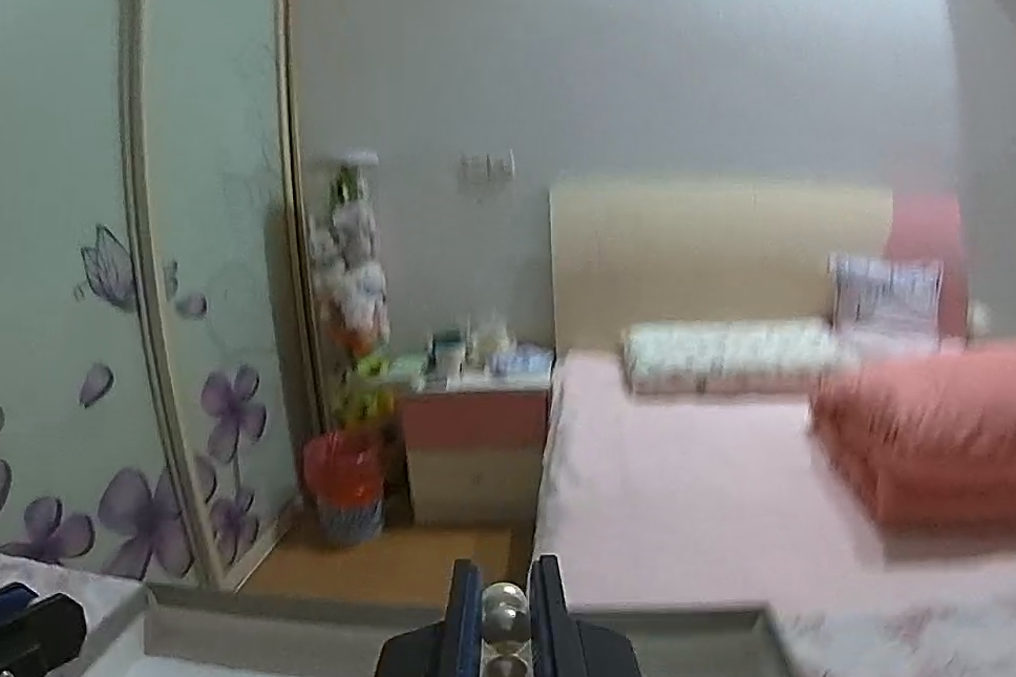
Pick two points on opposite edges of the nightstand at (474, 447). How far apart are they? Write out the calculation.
Physical size ≈ 46.0 cm
Opposite edges: (474, 374), (474, 523)
Size in pixels = 523 - 374 = 149 px
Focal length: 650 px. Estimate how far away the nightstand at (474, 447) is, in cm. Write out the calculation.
Depth = focal length * physical size / size in pixels = 650 * 46.0 / 149 = 200.7 cm
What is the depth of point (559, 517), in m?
1.10
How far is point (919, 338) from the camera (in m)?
1.74
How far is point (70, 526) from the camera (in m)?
1.10
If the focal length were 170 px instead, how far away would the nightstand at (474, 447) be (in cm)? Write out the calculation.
Depth = focal length * physical size / size in pixels = 170 * 46.0 / 149 = 52.5 cm
